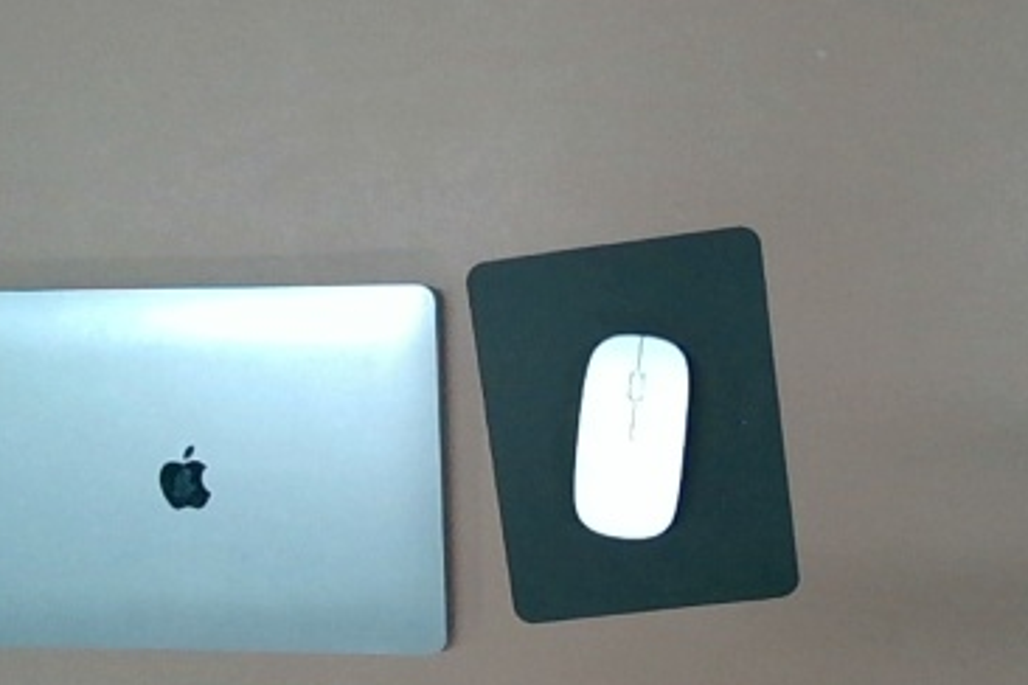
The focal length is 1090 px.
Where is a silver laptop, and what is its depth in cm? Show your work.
Pixel: (181, 467)
Edges: (181, 289), (187, 645)
Size in the image = √((187 - 181)² + (645 - 289)²) = 356 px
Physical size ≈ 20.8 cm
Depth = focal length · physical size / size in the image = 1090 · 20.8 / 356 = 63.7 cm
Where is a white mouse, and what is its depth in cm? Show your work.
Pixel: (636, 388)
Edges: (622, 538), (640, 334)
Size in the image = √((640 - 622)² + (538 - 334)²) = 205 px
Physical size ≈ 11.3 cm
Depth = focal length · physical size / size in the image = 1090 · 11.3 / 205 = 60.1 cm
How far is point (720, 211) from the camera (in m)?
0.595
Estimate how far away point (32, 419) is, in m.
0.628
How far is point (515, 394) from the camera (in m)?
0.615
